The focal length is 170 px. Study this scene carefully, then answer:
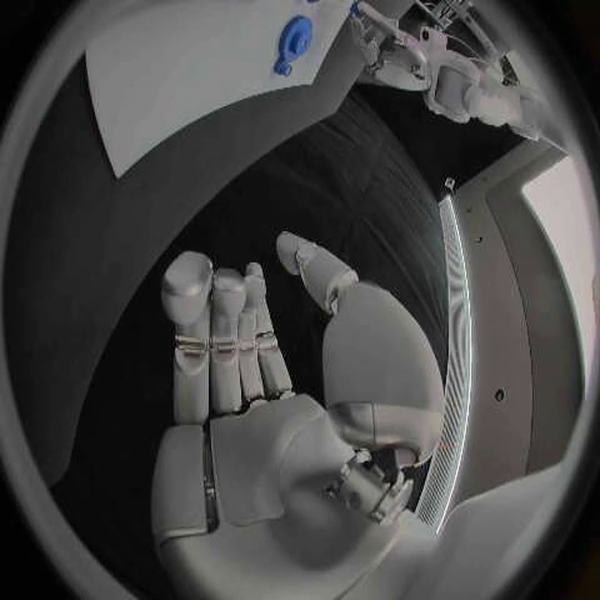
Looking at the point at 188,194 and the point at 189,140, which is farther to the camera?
the point at 188,194

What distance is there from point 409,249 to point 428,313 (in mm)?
420

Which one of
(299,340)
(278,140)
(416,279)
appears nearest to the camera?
(278,140)

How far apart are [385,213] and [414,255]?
1.221 feet

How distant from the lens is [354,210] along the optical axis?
87.9cm

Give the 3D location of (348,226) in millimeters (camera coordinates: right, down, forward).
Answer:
(275, -303, 822)

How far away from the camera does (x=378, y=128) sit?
59.13 inches

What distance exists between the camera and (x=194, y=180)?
0.196 meters

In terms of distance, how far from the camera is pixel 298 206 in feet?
2.337

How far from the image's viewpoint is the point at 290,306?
59.5 cm

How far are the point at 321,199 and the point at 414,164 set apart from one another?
2.265 meters

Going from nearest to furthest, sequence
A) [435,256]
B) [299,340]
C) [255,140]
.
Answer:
[255,140], [299,340], [435,256]

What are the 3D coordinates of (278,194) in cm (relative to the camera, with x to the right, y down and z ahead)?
(-7.6, -36.9, 68.2)

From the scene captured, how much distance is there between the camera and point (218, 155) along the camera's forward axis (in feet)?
0.677

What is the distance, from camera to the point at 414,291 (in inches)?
39.38

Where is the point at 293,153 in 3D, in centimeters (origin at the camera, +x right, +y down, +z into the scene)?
(-1.2, -63.5, 78.2)

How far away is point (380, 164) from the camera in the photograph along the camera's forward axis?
1218mm

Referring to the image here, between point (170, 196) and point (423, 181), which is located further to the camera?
point (423, 181)

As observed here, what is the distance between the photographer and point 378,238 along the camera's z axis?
0.922 metres

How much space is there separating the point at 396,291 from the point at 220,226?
95.6 cm

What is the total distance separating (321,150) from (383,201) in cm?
53.6

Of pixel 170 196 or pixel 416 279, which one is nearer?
pixel 170 196

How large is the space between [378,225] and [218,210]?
914 millimetres
